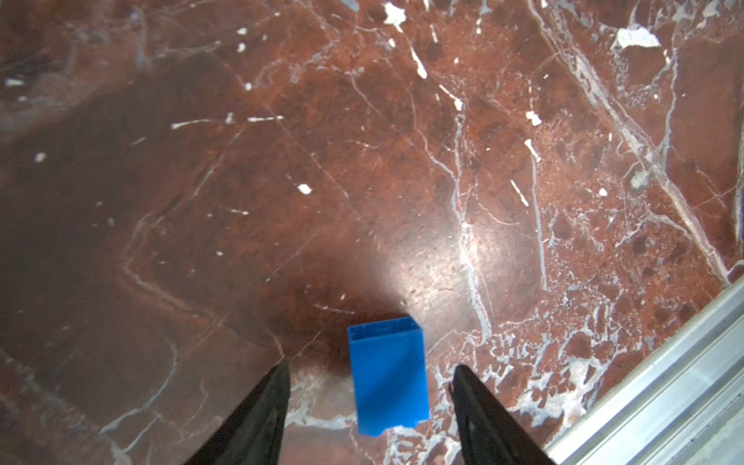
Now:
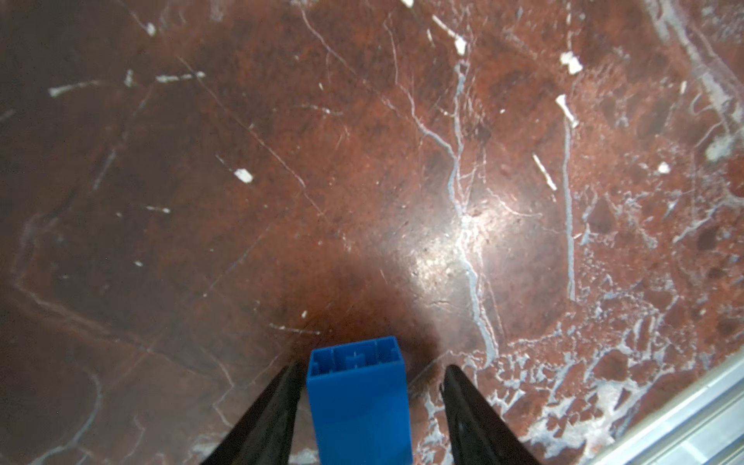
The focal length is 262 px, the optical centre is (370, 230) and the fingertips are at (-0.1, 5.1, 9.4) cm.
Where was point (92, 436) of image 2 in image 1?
[163, 399]
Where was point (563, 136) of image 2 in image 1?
[531, 168]
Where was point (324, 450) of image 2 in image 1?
[361, 406]
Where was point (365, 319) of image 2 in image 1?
[389, 302]
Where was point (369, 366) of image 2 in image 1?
[397, 333]
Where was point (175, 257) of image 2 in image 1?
[248, 249]
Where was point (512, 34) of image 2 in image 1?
[493, 98]
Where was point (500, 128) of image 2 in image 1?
[486, 161]
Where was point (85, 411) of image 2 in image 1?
[162, 377]
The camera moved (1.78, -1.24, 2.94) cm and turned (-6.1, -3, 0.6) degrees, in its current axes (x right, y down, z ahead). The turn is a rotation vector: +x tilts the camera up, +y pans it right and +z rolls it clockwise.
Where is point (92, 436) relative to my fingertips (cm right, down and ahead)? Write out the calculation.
Same point in image 1: (163, 399)
Lens distortion: small
Without the rotation = (163, 399) rotated by (6.1, 3, -0.6) degrees = (197, 358)
Disparity in x = 197 - 92 = 105 px
Pixels from centre = 197 - 370 = -173 px
Depth = (focal length · move right - pixels from centre · move ahead) / disparity = (262 · 1.78 - (-173) · 2.94) / 105 = (466.36 - (-508.62)) / 105 = 974.98 / 105 = 9.3 cm
Right of the camera ≈ -9.9 cm
Down from the camera ≈ 6.8 cm
From the fingertips = (right, down, depth) - fingertips = (-9.9, 6.8, 9.3) - (-0.1, 5.1, 9.4) = (-9.8, 1.7, -0.1) cm
If I closed now, would that point be between the fingertips? no
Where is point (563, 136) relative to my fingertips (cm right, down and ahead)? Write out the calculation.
Same point in image 1: (531, 168)
Lens distortion: small
Without the rotation = (531, 168) rotated by (6.1, 3, -0.6) degrees = (555, 133)
Disparity in x = 555 - 563 = -8 px, too small to triangulate
Depth ≈ 9.5 cm
Right of the camera ≈ 7.0 cm
Down from the camera ≈ -3.2 cm
From the fingertips = (right, down, depth) - fingertips = (7.0, -3.2, 9.5) - (-0.1, 5.1, 9.4) = (7.1, -8.3, 0.1) cm
If I closed now, would that point be between the fingertips? no
